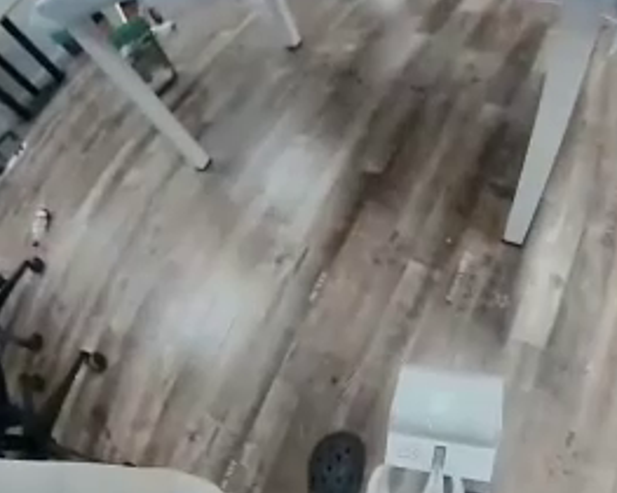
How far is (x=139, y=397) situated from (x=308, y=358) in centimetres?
55.8

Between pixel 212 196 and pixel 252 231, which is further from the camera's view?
pixel 212 196

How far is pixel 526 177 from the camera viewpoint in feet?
1.963

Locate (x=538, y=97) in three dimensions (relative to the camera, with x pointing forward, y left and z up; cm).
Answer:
(99.9, -71.5, 52.7)

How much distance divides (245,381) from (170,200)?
2.435 ft

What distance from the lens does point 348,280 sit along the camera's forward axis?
922 mm

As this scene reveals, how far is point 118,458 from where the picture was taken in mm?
936

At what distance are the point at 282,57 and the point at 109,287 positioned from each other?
1.135 meters

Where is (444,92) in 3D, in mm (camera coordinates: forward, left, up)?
(1126, -431, 535)

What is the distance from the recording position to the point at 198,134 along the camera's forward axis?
4.759 feet

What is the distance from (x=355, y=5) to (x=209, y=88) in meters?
0.750

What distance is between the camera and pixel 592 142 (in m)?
0.860

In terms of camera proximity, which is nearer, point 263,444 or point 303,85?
point 263,444

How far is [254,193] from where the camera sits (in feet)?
3.881

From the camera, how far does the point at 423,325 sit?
0.796 m

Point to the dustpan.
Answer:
[442, 419]

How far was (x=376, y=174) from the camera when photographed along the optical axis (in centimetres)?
105.0

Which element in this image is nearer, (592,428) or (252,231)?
(592,428)
